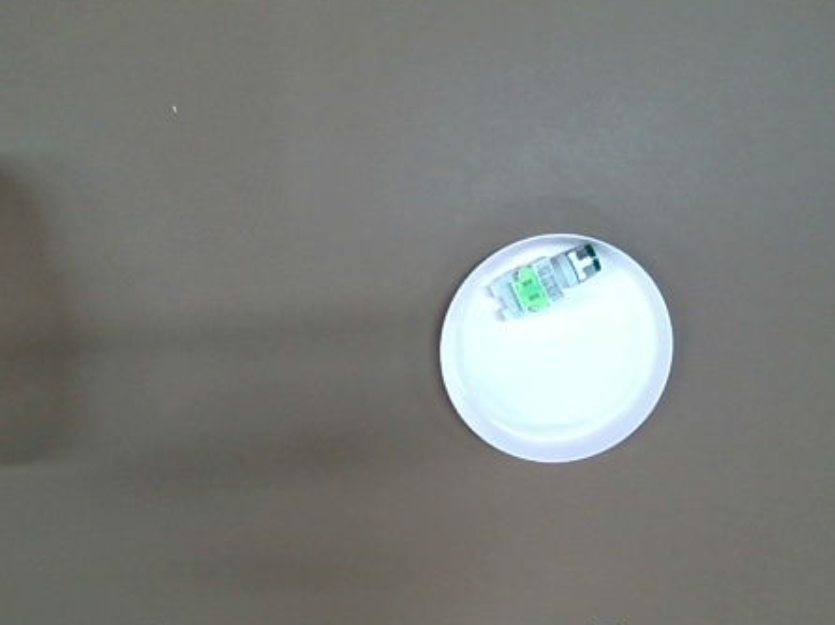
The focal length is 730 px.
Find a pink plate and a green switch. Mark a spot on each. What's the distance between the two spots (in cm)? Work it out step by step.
Pink plate: pixel (571, 397), depth: about 59.7 cm
Green switch: pixel (528, 290), depth: about 55.5 cm
Gap in the image plane: about 9.3 cm
Depth gap = 59.7 - 55.5 = 4.2 cm
Total distance = sqrt(gap in the image plane^2 + depth gap^2) = sqrt(9.3^2 + 4.2^2) = 10.2 cm
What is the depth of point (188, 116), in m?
0.563
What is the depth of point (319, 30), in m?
0.548
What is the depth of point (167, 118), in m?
0.564
